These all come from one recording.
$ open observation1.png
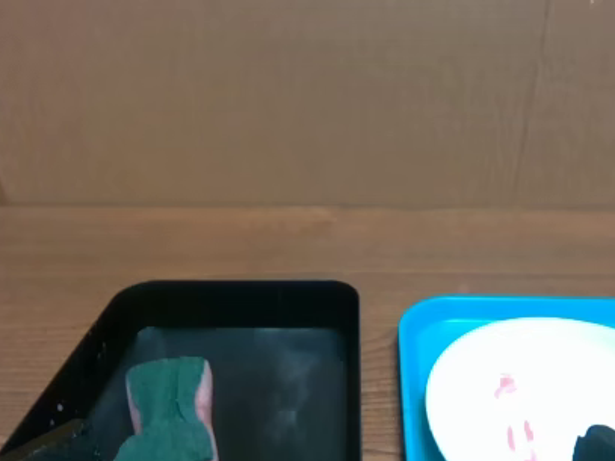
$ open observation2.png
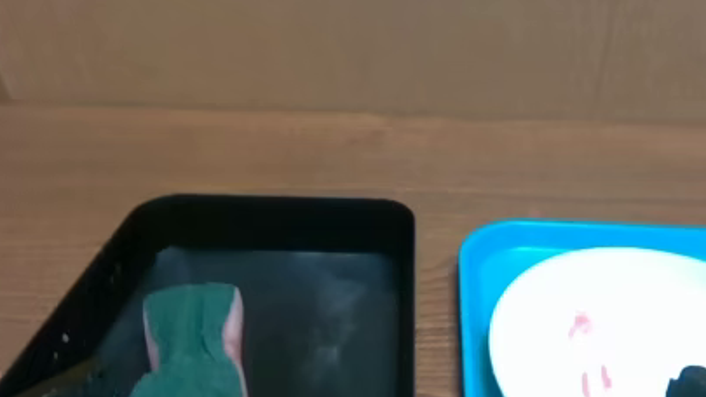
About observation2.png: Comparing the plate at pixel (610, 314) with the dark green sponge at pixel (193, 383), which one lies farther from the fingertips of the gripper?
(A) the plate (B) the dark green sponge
A
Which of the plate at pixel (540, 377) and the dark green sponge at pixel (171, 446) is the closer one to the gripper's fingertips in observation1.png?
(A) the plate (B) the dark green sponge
B
